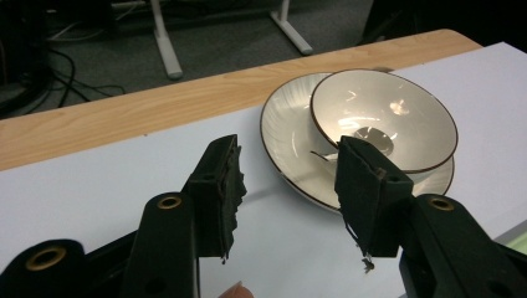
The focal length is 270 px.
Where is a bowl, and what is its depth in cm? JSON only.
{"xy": [371, 106], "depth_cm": 25.2}
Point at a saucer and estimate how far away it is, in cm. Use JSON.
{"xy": [291, 135], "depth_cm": 27.6}
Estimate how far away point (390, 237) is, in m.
0.079
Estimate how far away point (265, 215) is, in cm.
22.8
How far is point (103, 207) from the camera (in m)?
0.221
